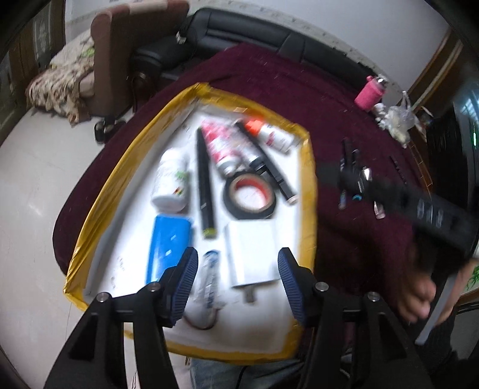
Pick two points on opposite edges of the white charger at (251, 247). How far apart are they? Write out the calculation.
Actual size: about 5.4 cm
Edges: (248, 220), (256, 284)
Apparent size = sqrt((256 - 248)^2 + (284 - 220)^2) = 64 px
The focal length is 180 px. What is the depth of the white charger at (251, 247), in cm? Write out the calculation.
Depth = focal length * actual size / apparent size = 180 * 5.4 / 64 = 15.2 cm
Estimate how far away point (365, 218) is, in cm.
25.4
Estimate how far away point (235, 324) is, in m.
0.134
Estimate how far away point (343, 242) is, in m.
0.218
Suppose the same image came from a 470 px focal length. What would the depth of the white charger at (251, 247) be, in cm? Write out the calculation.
Depth = focal length * actual size / apparent size = 470 * 5.4 / 64 = 39.7 cm
